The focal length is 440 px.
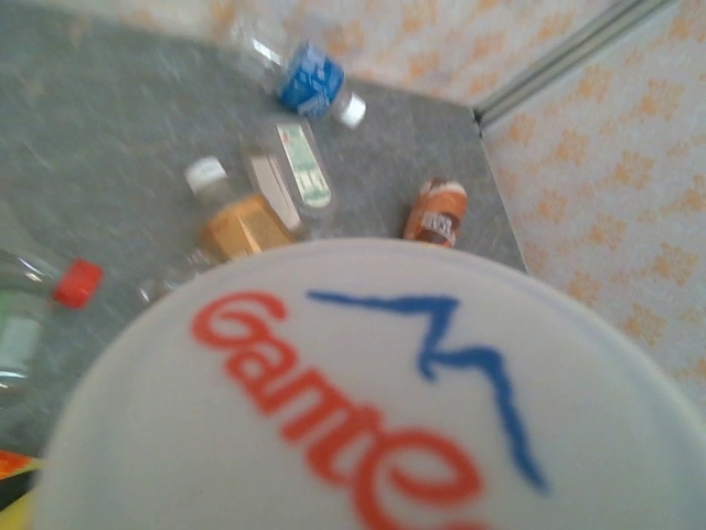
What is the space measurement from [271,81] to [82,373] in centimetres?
31.5

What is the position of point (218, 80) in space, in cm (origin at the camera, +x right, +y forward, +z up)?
(-12.8, 43.0, 18.5)

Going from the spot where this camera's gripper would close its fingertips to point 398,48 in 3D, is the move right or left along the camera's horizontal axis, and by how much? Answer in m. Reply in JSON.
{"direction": "right", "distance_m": 0.064}

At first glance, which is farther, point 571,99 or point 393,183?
point 571,99

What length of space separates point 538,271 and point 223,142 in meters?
0.549

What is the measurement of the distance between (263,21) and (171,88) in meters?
0.131

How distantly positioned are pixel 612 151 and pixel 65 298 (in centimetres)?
68.6

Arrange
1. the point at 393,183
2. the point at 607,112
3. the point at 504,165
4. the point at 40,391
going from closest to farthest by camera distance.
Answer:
the point at 40,391
the point at 393,183
the point at 607,112
the point at 504,165

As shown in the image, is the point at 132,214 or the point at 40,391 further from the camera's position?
the point at 132,214

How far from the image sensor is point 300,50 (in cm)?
42.7

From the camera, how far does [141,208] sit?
345 mm

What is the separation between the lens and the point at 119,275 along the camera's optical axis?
320 millimetres

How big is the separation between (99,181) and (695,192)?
0.672 metres

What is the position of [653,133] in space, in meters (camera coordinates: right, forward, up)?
(0.413, 0.580, 0.180)

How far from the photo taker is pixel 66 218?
12.24 inches

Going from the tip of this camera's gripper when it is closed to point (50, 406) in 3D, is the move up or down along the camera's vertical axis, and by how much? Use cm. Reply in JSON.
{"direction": "down", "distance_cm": 5.4}

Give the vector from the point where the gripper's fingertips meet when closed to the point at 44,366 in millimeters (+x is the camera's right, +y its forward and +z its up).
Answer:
(-196, 182, -29)

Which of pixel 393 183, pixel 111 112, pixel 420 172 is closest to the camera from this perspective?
pixel 111 112

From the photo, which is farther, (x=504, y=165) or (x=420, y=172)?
(x=504, y=165)

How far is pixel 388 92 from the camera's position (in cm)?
59.4

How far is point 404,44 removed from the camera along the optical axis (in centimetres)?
55.0

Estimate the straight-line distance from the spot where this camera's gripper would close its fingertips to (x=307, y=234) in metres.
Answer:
0.296

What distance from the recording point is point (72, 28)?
358 mm

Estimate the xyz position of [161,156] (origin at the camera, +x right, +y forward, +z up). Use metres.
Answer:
(-0.159, 0.369, 0.094)

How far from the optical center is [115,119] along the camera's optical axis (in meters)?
0.355

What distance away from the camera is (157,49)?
400mm

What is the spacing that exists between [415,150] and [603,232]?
1.019 ft
